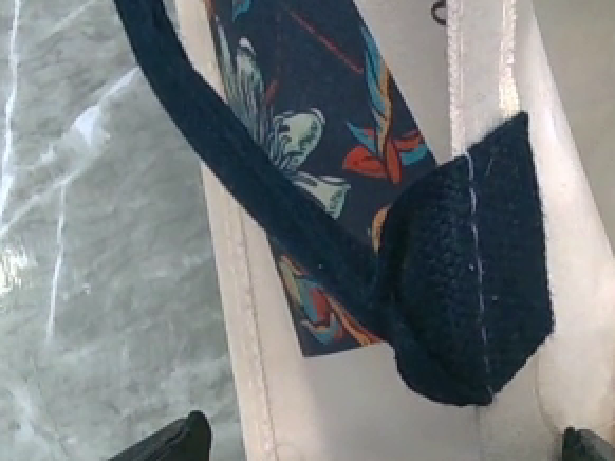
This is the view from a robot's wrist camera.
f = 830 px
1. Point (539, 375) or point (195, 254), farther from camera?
Farther: point (195, 254)
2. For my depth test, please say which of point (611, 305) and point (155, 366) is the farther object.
I think point (155, 366).
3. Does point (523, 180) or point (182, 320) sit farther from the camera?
Farther: point (182, 320)
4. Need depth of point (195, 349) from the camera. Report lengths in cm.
Around 32.5 cm.
